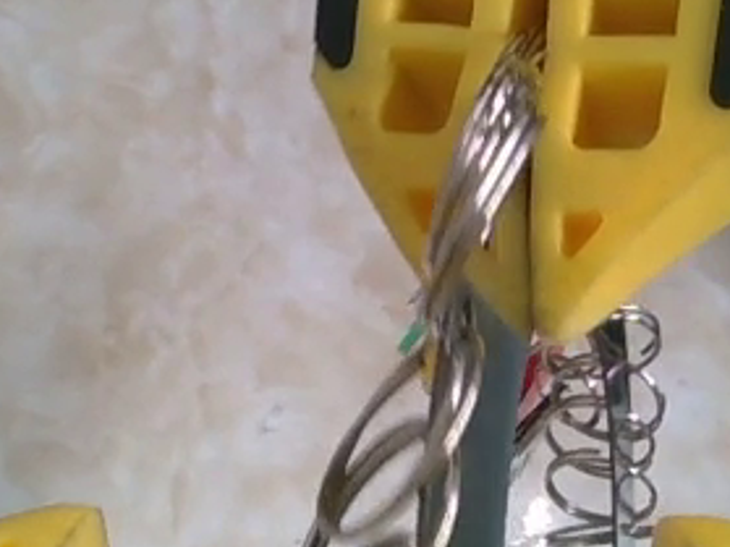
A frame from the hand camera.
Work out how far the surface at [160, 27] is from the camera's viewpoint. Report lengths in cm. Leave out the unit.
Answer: 48.4
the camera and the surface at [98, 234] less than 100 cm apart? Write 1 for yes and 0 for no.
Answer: 1
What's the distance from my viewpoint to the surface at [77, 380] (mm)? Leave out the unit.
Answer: 399
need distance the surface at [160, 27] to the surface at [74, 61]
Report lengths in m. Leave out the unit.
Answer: 0.047
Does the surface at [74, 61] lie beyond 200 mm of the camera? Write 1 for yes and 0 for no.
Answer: 1
